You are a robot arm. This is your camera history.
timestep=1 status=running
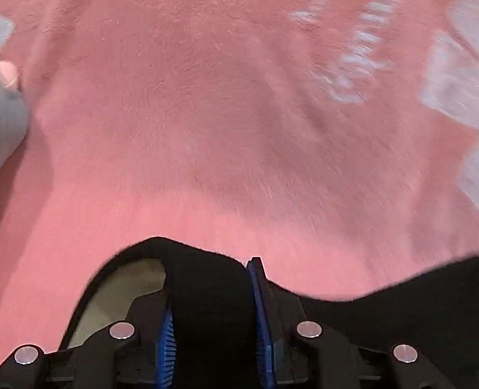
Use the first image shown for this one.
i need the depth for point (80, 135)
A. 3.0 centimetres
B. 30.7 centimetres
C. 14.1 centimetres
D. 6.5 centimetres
B.
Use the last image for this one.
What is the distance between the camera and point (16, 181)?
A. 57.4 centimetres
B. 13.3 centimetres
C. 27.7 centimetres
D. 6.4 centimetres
C.
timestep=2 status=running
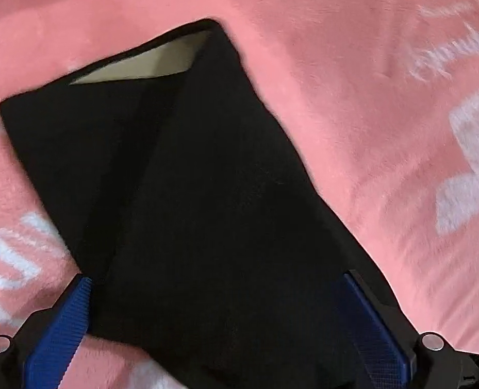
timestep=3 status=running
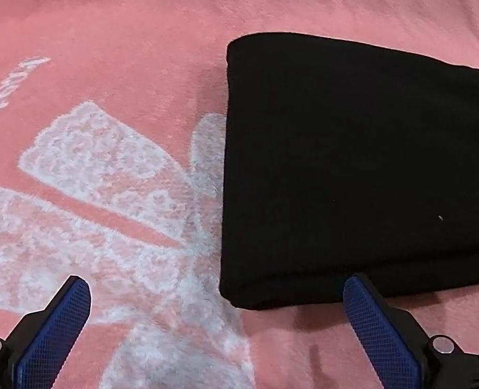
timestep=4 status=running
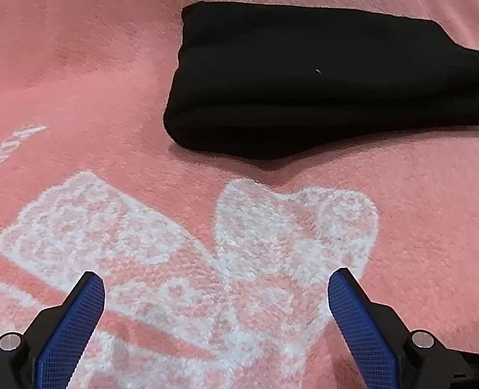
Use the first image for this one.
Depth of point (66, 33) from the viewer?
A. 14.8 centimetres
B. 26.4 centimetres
B.
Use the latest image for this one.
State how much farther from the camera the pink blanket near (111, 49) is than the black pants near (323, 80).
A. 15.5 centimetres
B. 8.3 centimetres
A.
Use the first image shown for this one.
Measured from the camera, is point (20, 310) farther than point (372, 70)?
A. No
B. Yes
A.
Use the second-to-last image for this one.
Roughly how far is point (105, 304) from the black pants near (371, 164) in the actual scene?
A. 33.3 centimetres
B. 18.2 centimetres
B.
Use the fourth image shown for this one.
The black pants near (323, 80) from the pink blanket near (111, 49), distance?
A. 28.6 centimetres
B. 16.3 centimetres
A.
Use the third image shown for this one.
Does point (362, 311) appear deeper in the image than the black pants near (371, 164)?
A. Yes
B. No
B.
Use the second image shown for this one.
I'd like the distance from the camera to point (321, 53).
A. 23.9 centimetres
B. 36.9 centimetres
B.
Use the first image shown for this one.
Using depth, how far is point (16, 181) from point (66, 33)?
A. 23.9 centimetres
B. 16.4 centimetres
B.
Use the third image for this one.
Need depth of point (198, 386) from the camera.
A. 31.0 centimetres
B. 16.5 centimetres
B.
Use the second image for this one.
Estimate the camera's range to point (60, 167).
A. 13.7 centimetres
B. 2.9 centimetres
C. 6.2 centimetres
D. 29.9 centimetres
A.
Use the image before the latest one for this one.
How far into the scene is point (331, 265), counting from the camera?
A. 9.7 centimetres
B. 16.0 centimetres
B.
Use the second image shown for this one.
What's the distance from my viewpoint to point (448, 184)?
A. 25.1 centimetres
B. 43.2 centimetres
B.
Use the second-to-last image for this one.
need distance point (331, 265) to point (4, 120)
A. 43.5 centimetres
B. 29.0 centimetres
B.
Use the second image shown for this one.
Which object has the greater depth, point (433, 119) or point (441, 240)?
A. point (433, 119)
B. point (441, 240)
B.
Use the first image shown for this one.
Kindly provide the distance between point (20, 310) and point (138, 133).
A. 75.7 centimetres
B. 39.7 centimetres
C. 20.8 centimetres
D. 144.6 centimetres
C.
